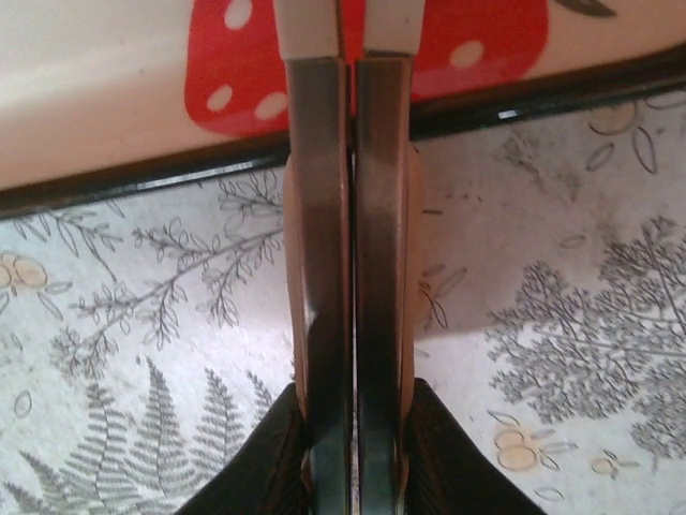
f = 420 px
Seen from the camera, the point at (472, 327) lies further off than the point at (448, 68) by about 31 mm.
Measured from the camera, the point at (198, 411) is 127 mm away.
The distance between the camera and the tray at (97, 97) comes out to 92 mm.
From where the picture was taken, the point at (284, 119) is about 80 mm away.
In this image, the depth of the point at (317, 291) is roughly 72 mm.
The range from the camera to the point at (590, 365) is 109 mm.
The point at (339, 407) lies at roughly 77 mm from the camera.
